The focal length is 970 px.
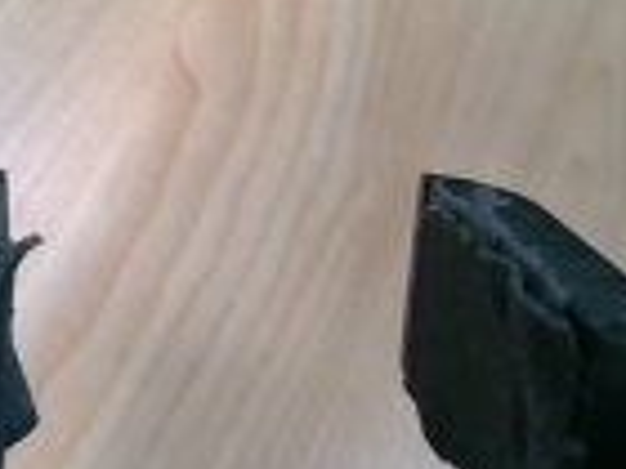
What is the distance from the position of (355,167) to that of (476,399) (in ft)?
0.665

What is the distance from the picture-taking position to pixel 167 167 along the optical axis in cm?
26.7

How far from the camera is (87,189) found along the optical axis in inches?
9.91

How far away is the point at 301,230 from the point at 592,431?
0.650 ft

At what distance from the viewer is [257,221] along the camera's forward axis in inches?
10.68

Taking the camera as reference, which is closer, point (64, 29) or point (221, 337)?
point (221, 337)

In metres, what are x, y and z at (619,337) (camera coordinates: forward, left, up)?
(0.080, -0.023, -0.008)

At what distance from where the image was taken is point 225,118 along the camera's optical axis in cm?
28.5

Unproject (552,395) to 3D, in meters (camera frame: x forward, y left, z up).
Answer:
(0.084, -0.019, -0.013)

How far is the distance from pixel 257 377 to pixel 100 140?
77 mm

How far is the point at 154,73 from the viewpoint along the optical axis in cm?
28.2

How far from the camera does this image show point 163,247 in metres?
0.253

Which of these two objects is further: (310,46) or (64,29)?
(310,46)

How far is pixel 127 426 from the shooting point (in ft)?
0.739

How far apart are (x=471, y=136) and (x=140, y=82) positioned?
110 mm

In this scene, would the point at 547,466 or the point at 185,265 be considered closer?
the point at 547,466

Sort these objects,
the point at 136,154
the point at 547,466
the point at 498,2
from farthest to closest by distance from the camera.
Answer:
1. the point at 498,2
2. the point at 136,154
3. the point at 547,466

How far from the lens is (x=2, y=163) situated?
0.244 m

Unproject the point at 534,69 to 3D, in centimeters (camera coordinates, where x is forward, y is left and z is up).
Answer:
(35.5, -7.3, 5.7)

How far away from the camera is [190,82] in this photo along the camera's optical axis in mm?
286

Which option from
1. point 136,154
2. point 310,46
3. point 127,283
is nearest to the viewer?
point 127,283

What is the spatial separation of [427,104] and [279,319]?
102 millimetres

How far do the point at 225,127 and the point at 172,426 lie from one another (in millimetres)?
94
